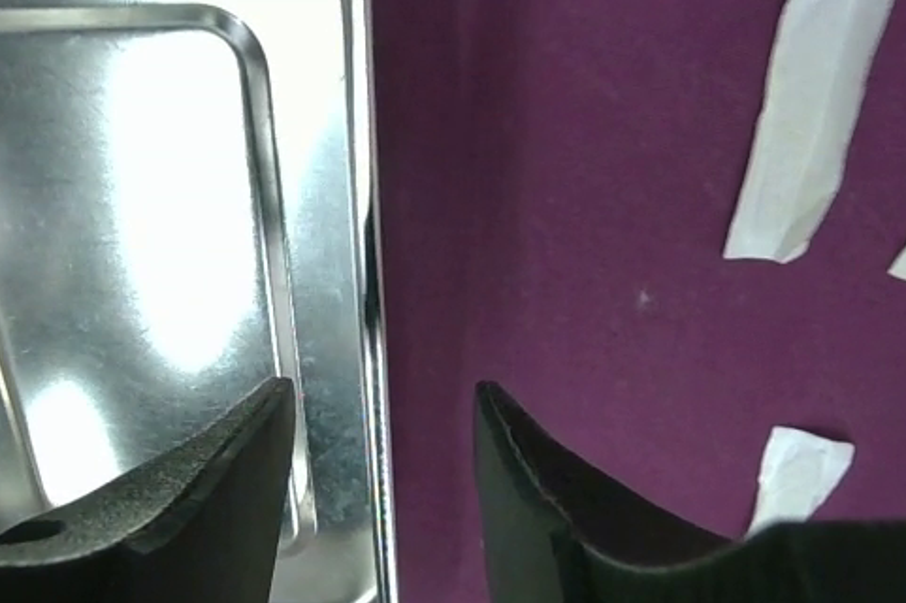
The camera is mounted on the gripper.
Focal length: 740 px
<question>The tray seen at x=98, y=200 sideways from the fingers: how far (cm)? Return JSON. Use signs: + is right.</question>
<answer>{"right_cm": -7.8}</answer>
<question>What's the remaining forward stroke to the cloth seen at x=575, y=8 (cm)? Return JSON.</question>
<answer>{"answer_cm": 8.0}</answer>
<question>How far do the fingertips need to slide left or right to match up with the cloth (cm)? Return JSON. Use signs: + is right.</question>
<answer>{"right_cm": 4.4}</answer>
